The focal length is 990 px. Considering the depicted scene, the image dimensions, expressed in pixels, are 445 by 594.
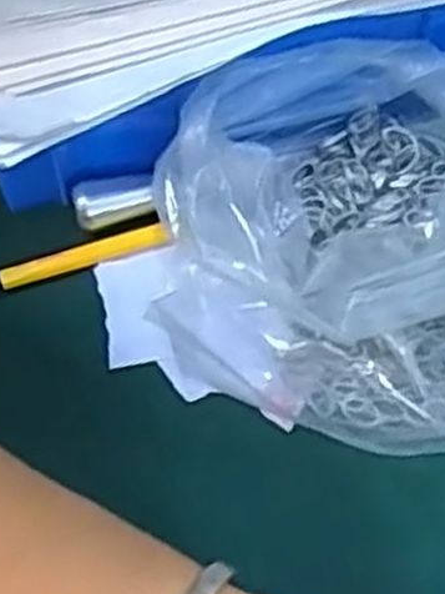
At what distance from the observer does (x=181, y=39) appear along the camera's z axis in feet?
1.149

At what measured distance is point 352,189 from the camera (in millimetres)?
403

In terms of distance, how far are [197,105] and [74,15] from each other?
55mm

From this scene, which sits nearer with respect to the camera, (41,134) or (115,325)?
(41,134)

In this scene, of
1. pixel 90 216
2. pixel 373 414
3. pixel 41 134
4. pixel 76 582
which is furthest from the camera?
pixel 90 216

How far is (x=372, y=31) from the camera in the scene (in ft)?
1.307

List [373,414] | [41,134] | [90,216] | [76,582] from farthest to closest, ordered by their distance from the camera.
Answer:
[90,216] → [373,414] → [41,134] → [76,582]

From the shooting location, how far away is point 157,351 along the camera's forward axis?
40.1 cm

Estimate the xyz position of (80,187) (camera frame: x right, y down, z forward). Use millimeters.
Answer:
(-60, -46, 422)

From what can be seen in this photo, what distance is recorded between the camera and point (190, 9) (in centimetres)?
35.3

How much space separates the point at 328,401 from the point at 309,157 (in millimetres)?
104

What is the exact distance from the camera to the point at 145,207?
0.425 meters

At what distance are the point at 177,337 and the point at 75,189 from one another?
89mm

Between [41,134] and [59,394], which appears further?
[59,394]

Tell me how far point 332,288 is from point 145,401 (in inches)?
3.66

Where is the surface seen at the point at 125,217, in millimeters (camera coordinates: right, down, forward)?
(-42, -34, 426)

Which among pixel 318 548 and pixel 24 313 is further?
pixel 24 313

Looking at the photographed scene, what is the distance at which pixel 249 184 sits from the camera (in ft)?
1.236

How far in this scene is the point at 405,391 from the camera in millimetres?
383

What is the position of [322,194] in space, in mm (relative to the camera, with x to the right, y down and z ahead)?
(41, -42, 401)

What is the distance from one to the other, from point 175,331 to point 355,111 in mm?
124

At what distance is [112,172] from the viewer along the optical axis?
0.430 meters

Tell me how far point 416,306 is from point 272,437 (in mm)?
78
